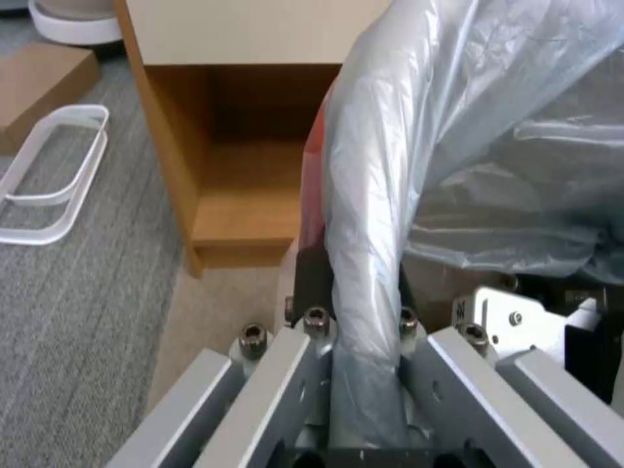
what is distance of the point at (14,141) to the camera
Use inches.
approx. 26.2in
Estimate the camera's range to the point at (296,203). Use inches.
approx. 21.2in
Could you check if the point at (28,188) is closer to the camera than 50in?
yep
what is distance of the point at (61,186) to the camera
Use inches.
approx. 25.1in
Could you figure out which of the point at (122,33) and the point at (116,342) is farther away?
the point at (116,342)
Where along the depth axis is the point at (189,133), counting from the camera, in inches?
approx. 19.0in
